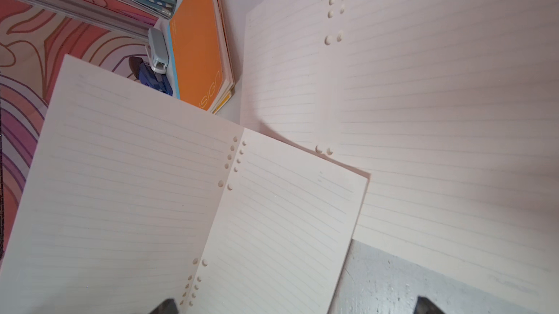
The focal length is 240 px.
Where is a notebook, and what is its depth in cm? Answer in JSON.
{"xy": [119, 198], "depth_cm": 21.4}
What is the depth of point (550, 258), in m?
0.114
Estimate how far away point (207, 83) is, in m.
0.345
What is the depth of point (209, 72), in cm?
34.0
